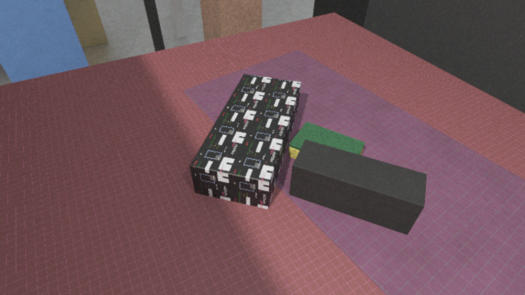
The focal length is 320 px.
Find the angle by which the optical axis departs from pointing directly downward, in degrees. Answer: 47
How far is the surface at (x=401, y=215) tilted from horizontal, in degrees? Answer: 90
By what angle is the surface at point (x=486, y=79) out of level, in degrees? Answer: 90
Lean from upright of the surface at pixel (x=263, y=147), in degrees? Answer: 90
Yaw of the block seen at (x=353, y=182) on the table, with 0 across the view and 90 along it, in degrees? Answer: 23
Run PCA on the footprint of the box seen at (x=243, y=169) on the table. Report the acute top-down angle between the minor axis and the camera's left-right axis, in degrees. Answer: 14
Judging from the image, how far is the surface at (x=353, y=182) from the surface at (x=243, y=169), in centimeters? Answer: 12.8
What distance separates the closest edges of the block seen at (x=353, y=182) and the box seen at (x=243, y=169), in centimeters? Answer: 2.1
